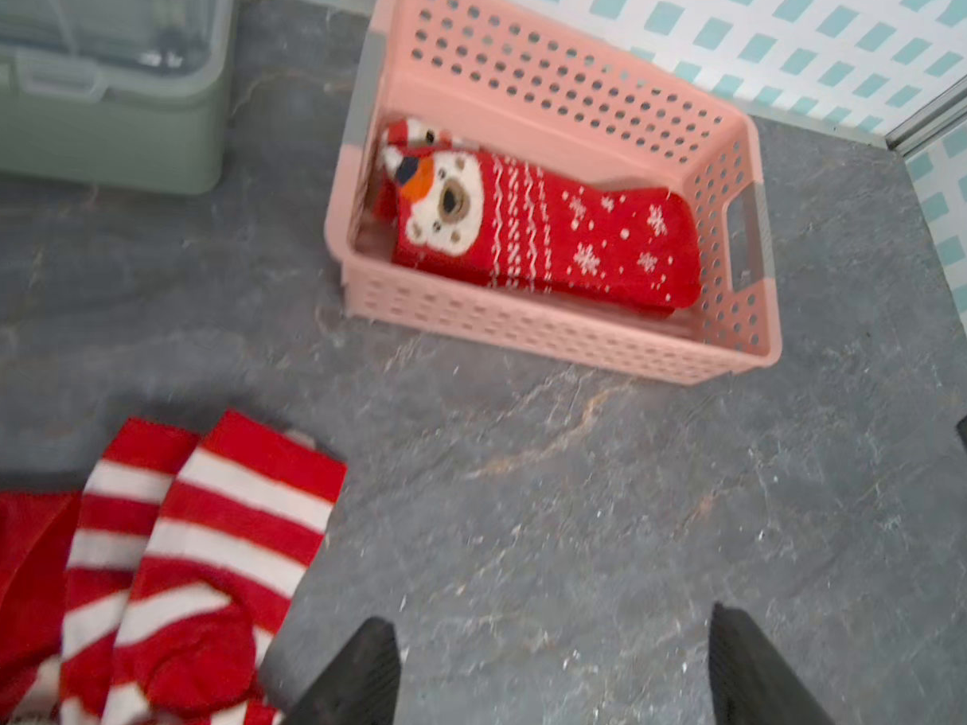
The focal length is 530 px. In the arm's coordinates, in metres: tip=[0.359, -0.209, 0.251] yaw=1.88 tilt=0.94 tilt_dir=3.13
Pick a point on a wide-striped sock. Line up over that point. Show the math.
Wide-striped sock: pixel (236, 537)
Where the gripper would land: (377, 612)
Gap right in the image ≈ -0.074 m
Gap up in the image ≈ 0.033 m
Image right, in the arm's axes = (cos(yaw), sin(yaw)) = (cos(1.88), sin(1.88)) = (-0.304, 0.953)
Image up, in the arm's axes = (-sin(yaw), cos(yaw)) = (-0.953, -0.304)
Move = gap right × image right + gap up × image up = -0.074 × (-0.304, 0.953) + 0.033 × (-0.953, -0.304) = (-0.009, -0.081) m
Target = tip + move = (0.359, -0.209) + (-0.009, -0.081) = (0.350, -0.290) m
Length of the move = √((-0.009)² + (-0.081)²) = 0.081 m
Lined up before moving (within 0.02 m)? 0.081 ≥ 0.02, so no
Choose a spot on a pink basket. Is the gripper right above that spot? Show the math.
Pink basket: pixel (475, 67)
Where the gripper would land: (377, 612)
Gap right in the image ≈ 0.023 m
Gap up in the image ≈ 0.348 m
Image right, in the arm's axes = (cos(yaw), sin(yaw)) = (cos(1.88), sin(1.88)) = (-0.304, 0.953)
Image up, in the arm's axes = (-sin(yaw), cos(yaw)) = (-0.953, -0.304)
Move = gap right × image right + gap up × image up = 0.023 × (-0.304, 0.953) + 0.348 × (-0.953, -0.304) = (-0.339, -0.084) m
Target = tip + move = (0.359, -0.209) + (-0.339, -0.084) = (0.020, -0.293) m
Length of the move = √((-0.339)² + (-0.084)²) = 0.349 m
Lined up (within 0.02 m)? 0.349 ≥ 0.02, so no
